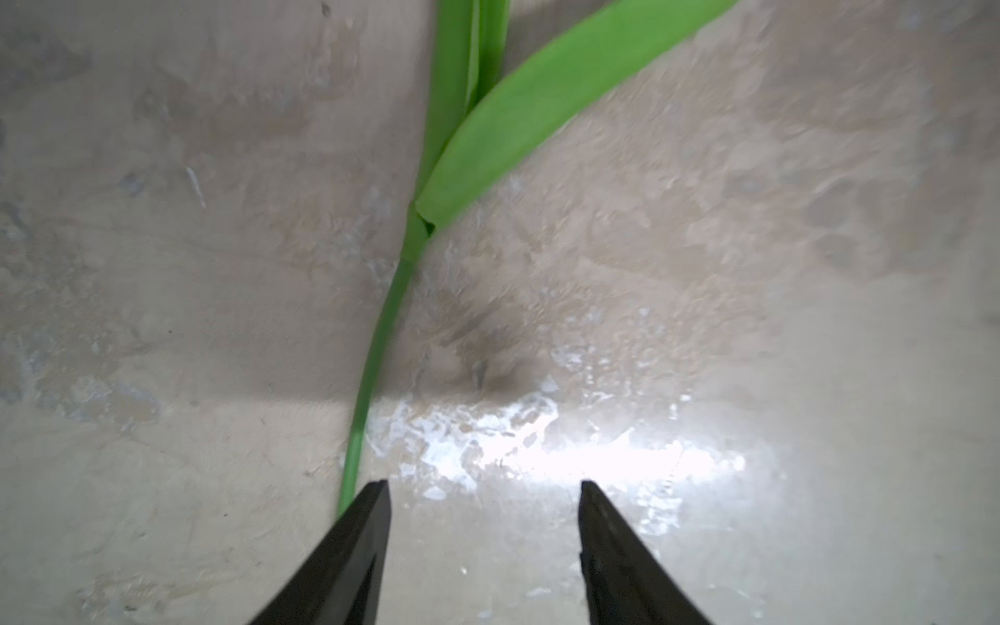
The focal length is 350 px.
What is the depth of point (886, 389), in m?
0.116
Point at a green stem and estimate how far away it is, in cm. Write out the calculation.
Position in the image: (404, 272)
Edges: (337, 512), (404, 259)
Span in the image = √((404 - 337)² + (512 - 259)²) = 262 px
Actual span ≈ 9.0 cm
Distance = focal length × actual span / span in the image = 350 × 9.0 / 262 = 12.0 cm
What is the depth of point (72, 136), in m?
0.109
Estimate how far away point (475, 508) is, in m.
0.128
